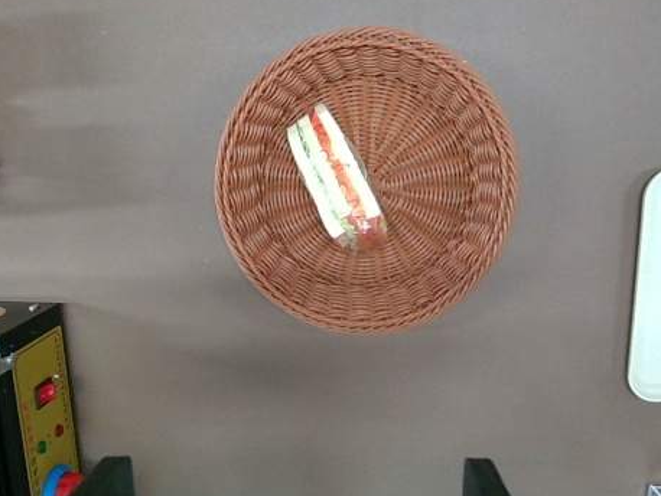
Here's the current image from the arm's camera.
### Find the depth of the sandwich at (x=336, y=179). [mm]
500mm

### The spot at (x=280, y=10) — depth in mm?
574mm

### Taking depth into account, what's the distance between the spot at (x=497, y=29) and the sandwich at (x=336, y=179) in mm?
232mm

### Taking depth into account, what's the distance between the spot at (x=570, y=392) and the spot at (x=280, y=10) in mm?
521mm

